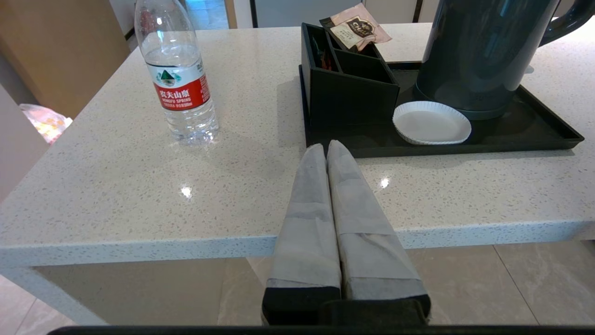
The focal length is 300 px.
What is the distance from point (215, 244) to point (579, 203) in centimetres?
39.7

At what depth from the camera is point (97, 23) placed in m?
2.385

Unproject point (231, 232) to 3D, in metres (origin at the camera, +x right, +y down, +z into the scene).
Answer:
(-0.068, 0.062, 0.313)

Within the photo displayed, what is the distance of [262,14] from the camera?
175.6 cm

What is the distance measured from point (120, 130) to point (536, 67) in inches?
28.87

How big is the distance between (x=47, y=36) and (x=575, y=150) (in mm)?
2529

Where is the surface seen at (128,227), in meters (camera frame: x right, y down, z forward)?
(-0.181, 0.059, 0.322)

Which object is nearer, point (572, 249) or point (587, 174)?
point (587, 174)

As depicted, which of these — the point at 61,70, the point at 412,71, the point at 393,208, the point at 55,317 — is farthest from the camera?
the point at 61,70

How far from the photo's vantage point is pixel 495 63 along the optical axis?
1.263ft

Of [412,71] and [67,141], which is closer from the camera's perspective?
[67,141]

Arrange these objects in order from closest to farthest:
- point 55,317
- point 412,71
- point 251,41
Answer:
point 412,71, point 251,41, point 55,317

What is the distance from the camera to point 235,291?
1128 mm

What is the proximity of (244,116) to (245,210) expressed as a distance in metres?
0.184

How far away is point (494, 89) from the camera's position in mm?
409

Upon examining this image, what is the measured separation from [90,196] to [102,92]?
10.28 inches

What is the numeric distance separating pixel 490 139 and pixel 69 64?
251.5 cm

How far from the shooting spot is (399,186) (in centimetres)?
35.3

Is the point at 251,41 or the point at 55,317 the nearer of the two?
the point at 251,41

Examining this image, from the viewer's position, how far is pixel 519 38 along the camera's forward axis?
1.201 feet

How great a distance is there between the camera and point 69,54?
2.031m

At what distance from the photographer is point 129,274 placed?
0.523 metres

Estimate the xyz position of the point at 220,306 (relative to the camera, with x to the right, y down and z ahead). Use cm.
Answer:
(-27.5, 47.9, 107.9)
